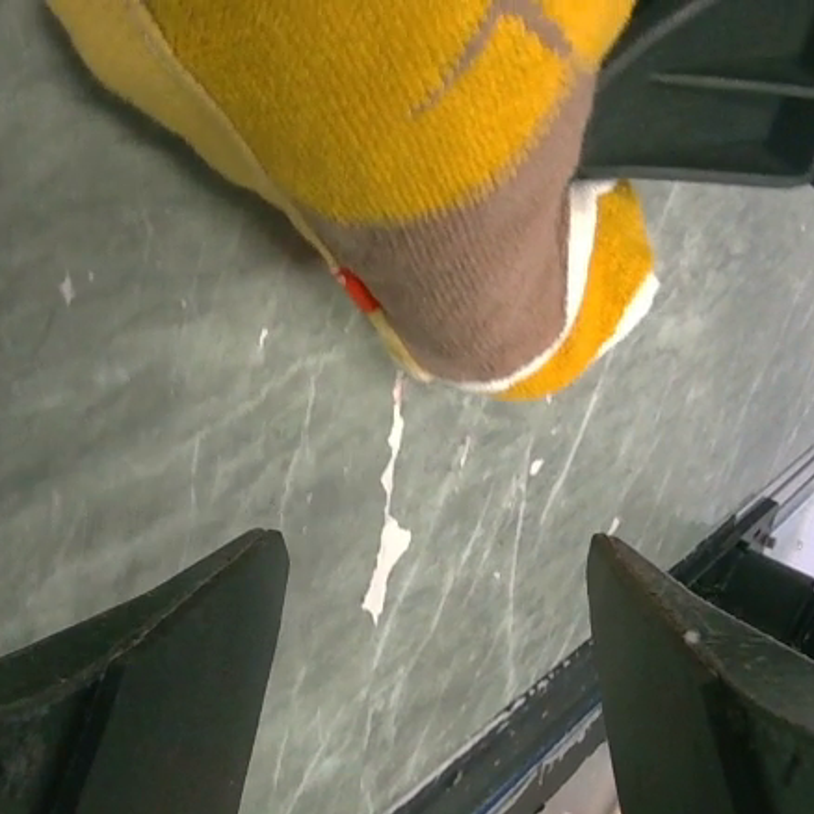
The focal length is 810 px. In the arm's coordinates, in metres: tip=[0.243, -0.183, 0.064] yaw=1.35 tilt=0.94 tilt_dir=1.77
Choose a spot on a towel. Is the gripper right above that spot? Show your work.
Towel: at (389, 112)
Spot straight below the gripper: (224, 433)
Gap right in the image: about 0.004 m
Gap up in the image: about 0.074 m
Image right, in the arm's axes = (cos(yaw), sin(yaw)) = (cos(1.35), sin(1.35)) = (0.219, 0.976)
Image up, in the arm's axes = (-sin(yaw), cos(yaw)) = (-0.976, 0.219)
Move = gap right * image right + gap up * image up = 0.004 * (0.219, 0.976) + 0.074 * (-0.976, 0.219) = (-0.071, 0.020) m
Target = tip + move = (0.243, -0.183) + (-0.071, 0.020) = (0.172, -0.163) m
Distance to move = sqrt((-0.071)^2 + 0.020^2) = 0.074 m
Lined up (within 0.02 m)? 0.074 >= 0.02, so no
